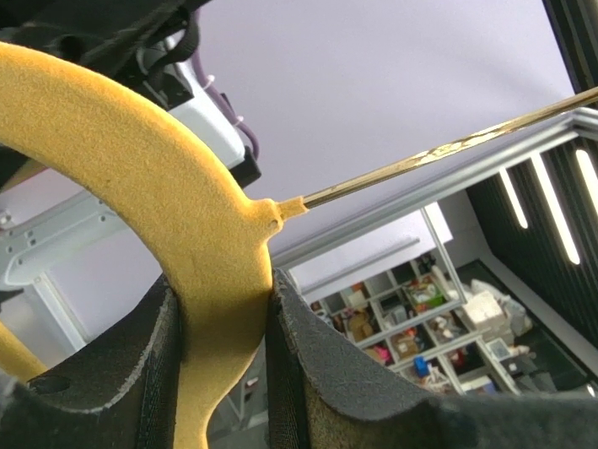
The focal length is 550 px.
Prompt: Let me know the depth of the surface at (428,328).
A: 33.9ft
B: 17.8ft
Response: B: 17.8ft

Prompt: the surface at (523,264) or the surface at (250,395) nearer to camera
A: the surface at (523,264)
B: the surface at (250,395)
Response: B: the surface at (250,395)

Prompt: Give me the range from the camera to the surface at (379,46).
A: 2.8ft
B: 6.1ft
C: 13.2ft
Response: A: 2.8ft

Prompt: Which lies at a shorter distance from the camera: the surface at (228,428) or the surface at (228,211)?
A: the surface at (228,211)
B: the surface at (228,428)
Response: A: the surface at (228,211)

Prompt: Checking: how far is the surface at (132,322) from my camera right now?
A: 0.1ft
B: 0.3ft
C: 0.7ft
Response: B: 0.3ft

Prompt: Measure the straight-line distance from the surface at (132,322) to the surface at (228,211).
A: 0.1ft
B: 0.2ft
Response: A: 0.1ft

